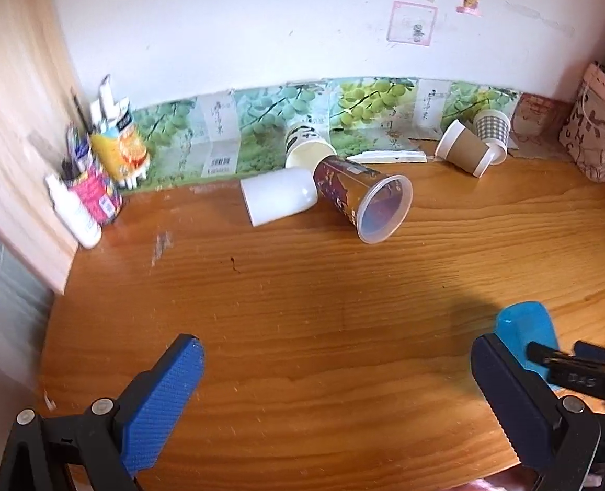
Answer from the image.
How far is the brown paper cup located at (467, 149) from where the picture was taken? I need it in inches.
Around 16.7 inches.
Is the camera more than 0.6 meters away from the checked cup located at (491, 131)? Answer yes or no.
No.
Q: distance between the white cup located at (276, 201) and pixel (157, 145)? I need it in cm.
Around 30.9 centimeters.
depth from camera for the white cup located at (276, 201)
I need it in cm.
Around 39.6 centimeters.
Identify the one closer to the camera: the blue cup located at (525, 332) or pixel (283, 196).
The blue cup located at (525, 332).
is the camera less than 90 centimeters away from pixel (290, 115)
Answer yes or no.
Yes.
